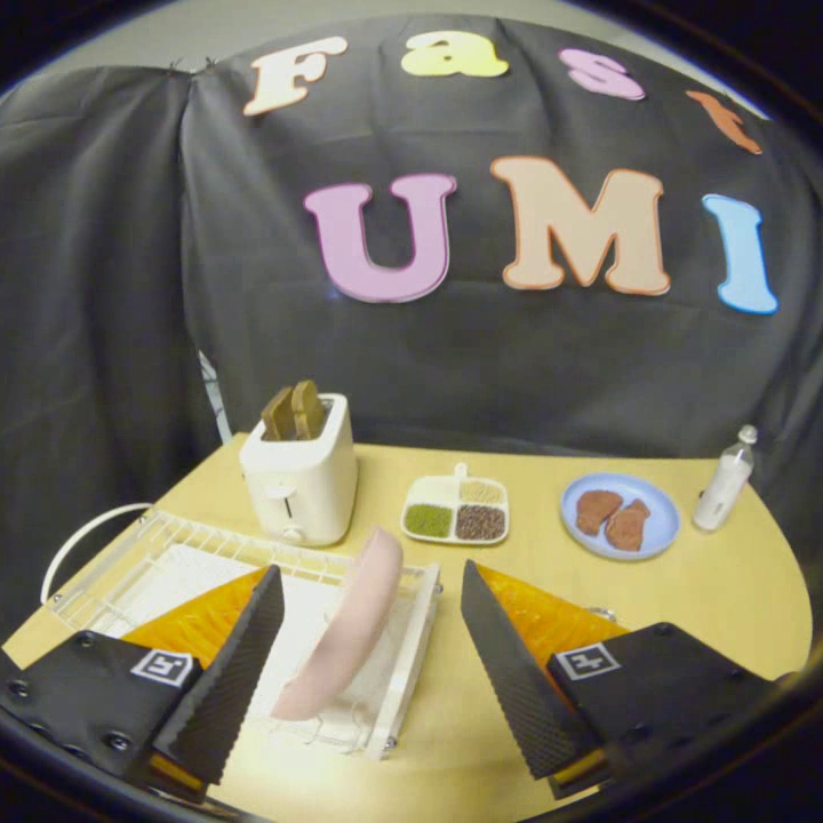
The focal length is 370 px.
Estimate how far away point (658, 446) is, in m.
0.671
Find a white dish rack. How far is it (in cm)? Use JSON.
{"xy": [200, 556], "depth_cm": 46.4}
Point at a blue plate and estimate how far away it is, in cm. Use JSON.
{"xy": [637, 489], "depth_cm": 51.6}
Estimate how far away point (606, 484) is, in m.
0.546
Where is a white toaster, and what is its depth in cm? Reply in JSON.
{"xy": [302, 476], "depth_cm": 45.2}
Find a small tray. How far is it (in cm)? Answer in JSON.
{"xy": [454, 493], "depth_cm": 59.0}
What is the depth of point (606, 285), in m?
0.591
